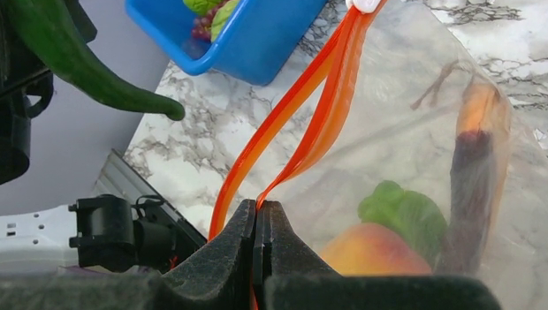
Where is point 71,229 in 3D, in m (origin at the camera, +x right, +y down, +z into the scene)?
(-0.240, 0.088, 0.452)

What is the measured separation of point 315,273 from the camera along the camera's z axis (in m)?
0.08

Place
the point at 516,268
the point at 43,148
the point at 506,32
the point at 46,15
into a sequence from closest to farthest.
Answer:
the point at 46,15 → the point at 516,268 → the point at 506,32 → the point at 43,148

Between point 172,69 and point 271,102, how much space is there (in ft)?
0.91

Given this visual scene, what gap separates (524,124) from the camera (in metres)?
0.33

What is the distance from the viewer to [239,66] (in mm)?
482

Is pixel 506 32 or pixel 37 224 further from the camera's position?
pixel 37 224

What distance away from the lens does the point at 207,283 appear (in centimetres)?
7.1

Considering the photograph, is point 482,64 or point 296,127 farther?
point 296,127

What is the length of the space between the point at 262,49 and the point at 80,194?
1.694 ft

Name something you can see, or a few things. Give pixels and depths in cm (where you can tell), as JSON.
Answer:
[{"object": "clear zip-top bag", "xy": [511, 212]}, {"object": "brown meat slice", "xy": [471, 193]}, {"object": "blue bin", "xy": [291, 8], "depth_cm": 47.8}]

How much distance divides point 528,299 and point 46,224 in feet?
1.61

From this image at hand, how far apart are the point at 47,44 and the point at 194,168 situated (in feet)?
1.49

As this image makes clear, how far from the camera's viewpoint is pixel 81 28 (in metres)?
0.18

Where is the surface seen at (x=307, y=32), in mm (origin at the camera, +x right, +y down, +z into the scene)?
(45, -168, 526)

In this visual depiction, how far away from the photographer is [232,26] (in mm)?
423

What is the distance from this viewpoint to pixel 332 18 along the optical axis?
504 millimetres

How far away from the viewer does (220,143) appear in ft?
1.89
